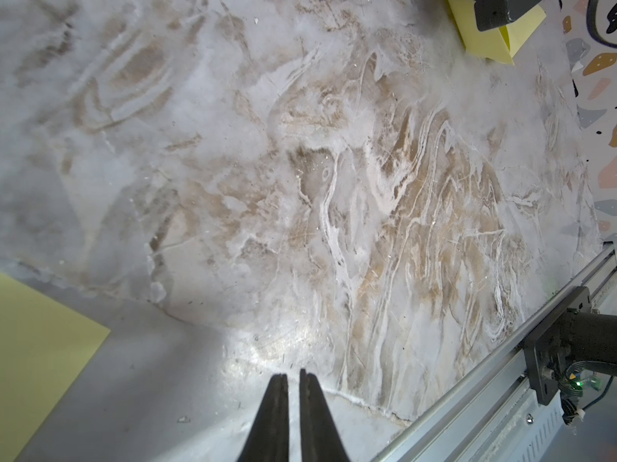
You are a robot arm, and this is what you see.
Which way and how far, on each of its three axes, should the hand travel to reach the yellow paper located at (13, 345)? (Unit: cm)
left by 10.1 cm, then up by 1.4 cm, then forward by 0.4 cm

